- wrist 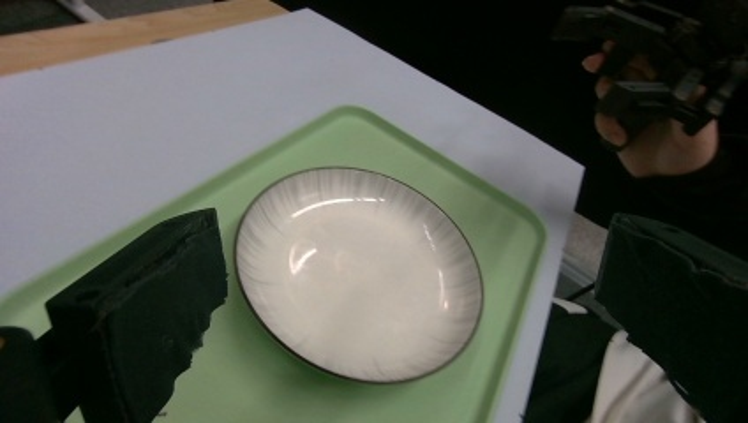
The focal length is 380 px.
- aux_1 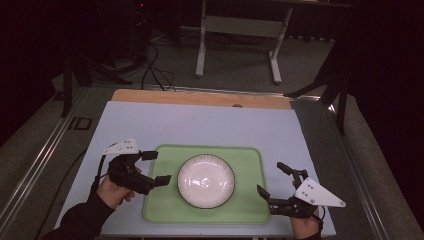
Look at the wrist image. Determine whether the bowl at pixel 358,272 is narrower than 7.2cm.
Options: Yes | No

No

